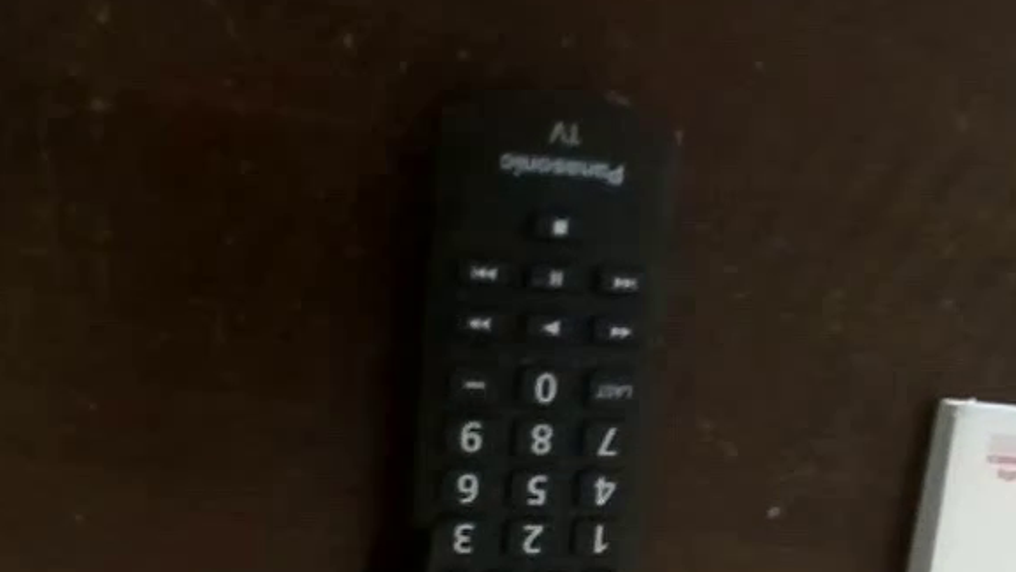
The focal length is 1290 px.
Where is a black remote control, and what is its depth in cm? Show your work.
Position in the image: (553, 164)
Edges: (418, 425), (641, 442)
Apparent span = sqrt((641 - 418)^2 + (442 - 425)^2) = 224 px
Actual span: about 4.7 cm
Depth = focal length * actual span / apparent span = 1290 * 4.7 / 224 = 27.1 cm
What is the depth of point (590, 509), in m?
0.269
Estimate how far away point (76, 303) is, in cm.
26.1
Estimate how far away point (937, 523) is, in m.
0.315
